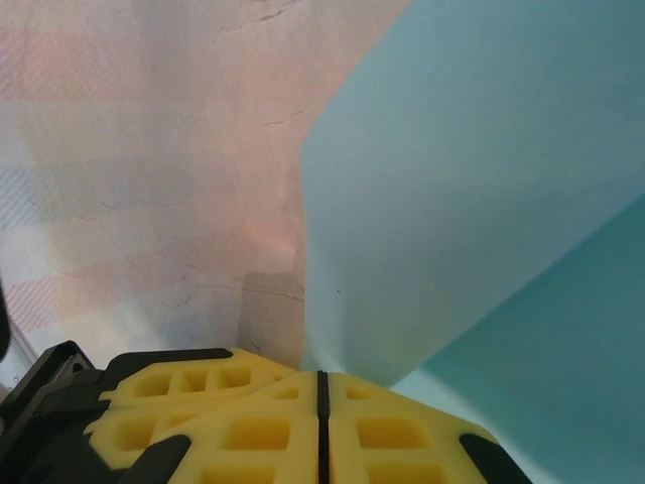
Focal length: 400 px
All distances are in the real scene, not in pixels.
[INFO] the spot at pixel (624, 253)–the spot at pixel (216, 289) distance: 0.130 metres
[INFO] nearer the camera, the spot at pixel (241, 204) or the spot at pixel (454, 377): The spot at pixel (454, 377)
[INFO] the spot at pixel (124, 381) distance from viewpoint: 0.120 metres
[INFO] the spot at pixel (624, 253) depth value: 0.065 metres
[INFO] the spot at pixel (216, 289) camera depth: 0.156 metres
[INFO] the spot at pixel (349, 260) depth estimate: 0.106 metres
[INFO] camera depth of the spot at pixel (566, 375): 0.076 metres
